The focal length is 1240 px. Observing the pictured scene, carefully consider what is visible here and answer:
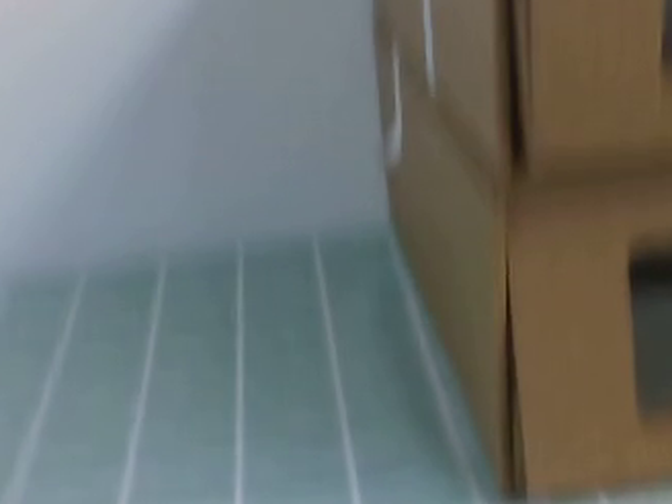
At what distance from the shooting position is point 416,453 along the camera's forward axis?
519 millimetres

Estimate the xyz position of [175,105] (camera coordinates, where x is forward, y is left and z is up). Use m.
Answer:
(0.732, 0.093, 0.085)

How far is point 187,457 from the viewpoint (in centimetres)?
53.7

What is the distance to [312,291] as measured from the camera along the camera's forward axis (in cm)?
69.1

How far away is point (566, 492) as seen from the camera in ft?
1.554

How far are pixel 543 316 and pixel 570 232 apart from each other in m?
0.033

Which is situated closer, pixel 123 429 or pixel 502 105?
pixel 502 105

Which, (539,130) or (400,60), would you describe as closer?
(539,130)

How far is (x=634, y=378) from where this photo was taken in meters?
0.460

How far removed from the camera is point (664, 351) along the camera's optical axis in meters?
0.460

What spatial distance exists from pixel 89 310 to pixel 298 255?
0.418 feet

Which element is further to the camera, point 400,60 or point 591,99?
point 400,60

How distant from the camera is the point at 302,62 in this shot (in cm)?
73.3

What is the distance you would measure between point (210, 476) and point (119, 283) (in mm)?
233

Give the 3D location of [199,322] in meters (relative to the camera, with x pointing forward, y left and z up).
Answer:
(0.668, 0.073, -0.038)

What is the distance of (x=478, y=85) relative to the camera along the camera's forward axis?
436 mm

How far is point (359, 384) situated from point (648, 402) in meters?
0.161

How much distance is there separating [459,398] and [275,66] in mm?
262

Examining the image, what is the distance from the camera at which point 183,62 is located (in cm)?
72.4

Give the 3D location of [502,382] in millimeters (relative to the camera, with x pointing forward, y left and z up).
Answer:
(453, -61, -48)

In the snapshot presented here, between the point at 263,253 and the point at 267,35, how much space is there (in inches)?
5.10
